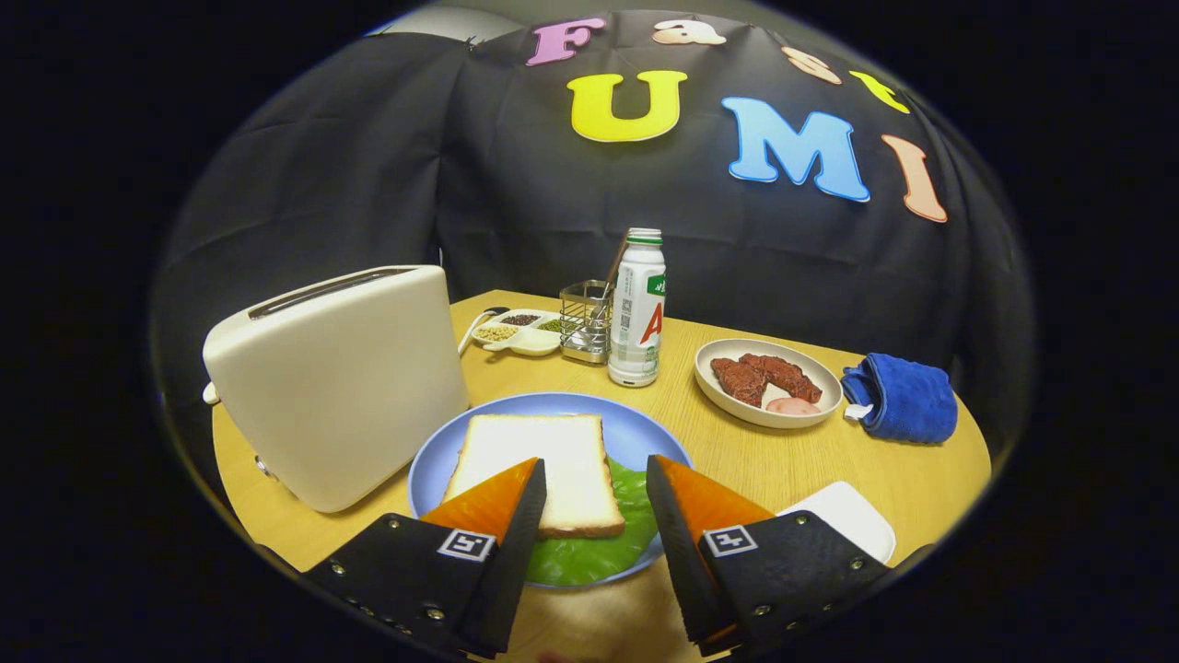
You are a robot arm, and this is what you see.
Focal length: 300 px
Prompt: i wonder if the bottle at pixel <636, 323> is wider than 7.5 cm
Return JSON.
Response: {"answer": false}

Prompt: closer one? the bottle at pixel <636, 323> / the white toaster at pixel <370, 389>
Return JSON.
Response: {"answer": "white toaster"}

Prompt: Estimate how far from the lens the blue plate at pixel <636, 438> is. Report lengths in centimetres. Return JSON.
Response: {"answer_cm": 24.4}

